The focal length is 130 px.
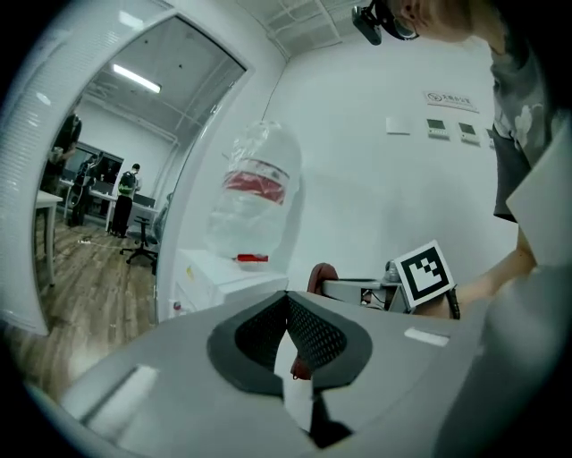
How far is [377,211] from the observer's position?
1.209ft

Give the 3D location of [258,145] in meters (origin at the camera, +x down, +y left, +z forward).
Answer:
(-0.241, 0.080, 0.352)

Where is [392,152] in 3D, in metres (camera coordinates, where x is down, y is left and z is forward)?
(-0.264, -0.370, 0.360)

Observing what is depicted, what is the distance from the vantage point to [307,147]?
0.56m

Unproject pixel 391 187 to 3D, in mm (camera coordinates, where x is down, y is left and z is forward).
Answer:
(-129, -333, 353)

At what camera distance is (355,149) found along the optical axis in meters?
0.44

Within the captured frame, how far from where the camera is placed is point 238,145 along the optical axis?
14.56 inches

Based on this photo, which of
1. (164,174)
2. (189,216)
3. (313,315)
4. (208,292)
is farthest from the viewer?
(164,174)

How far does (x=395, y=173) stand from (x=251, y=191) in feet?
1.50

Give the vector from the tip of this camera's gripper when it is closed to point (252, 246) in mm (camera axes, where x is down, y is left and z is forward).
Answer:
(-2, 104, 266)

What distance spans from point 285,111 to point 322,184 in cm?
66.1

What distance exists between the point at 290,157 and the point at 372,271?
43.2cm

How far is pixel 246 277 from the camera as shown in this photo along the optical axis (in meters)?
0.33

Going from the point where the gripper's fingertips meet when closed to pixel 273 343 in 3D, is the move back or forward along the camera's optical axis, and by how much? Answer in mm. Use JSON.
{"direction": "back", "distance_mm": 32}

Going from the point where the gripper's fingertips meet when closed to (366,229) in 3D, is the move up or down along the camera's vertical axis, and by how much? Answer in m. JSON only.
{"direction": "up", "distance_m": 0.050}

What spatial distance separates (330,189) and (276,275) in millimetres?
358

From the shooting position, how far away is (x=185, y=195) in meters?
0.71

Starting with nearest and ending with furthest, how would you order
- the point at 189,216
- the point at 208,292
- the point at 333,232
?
the point at 208,292 < the point at 333,232 < the point at 189,216

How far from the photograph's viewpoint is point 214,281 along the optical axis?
261mm

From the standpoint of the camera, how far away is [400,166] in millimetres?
342

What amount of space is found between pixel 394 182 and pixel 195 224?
99.2 cm

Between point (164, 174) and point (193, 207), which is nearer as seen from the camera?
point (193, 207)

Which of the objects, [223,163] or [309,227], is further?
[223,163]

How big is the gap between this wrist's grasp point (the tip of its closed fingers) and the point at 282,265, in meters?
0.41

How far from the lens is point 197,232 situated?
74.1 centimetres

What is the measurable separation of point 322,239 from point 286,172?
0.817 ft

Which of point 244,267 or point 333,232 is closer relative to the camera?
point 244,267
